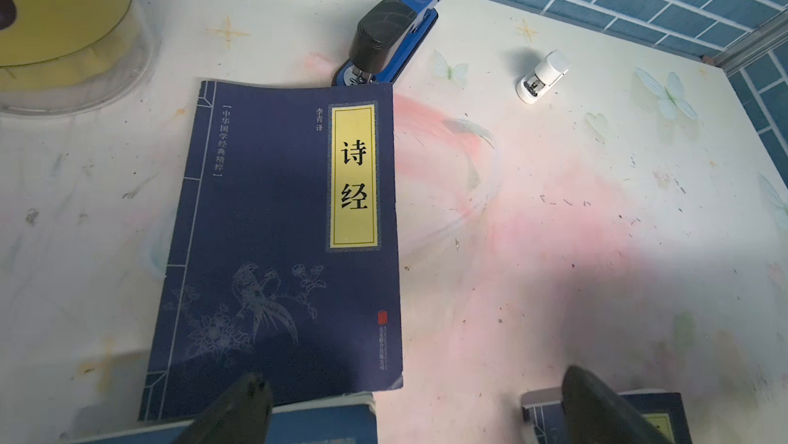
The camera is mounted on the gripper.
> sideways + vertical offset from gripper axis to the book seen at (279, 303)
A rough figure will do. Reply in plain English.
You'd move 8 cm to the left and 5 cm down.
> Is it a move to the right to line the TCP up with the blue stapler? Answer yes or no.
No.
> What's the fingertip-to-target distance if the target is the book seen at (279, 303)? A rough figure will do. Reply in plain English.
About 12 cm.
